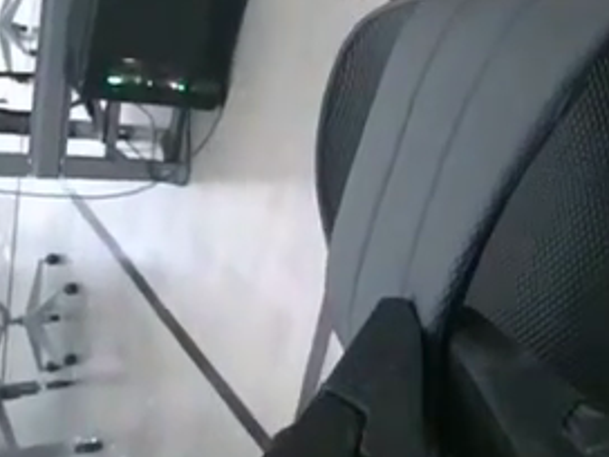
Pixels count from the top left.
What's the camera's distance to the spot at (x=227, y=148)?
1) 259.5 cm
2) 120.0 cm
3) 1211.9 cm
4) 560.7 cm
1
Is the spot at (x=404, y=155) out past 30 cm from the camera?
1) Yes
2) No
2
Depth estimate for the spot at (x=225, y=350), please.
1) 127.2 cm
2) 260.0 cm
2
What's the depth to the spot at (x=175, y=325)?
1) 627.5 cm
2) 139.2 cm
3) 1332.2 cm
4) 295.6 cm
4
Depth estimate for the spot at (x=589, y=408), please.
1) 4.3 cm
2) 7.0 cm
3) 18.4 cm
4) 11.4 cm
2
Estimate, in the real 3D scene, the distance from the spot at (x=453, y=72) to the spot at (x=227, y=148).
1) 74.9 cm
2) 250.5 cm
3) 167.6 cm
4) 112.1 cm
2
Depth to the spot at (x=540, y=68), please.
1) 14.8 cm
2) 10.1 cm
2
